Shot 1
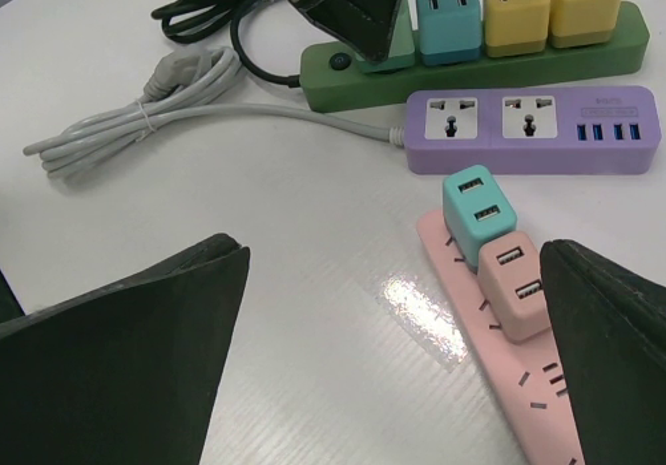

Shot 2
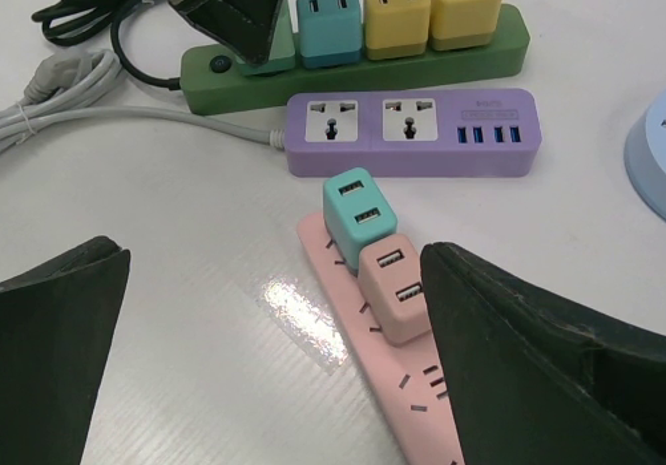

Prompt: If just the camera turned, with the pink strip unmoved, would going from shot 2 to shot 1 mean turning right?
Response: no

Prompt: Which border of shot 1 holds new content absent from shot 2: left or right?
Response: left

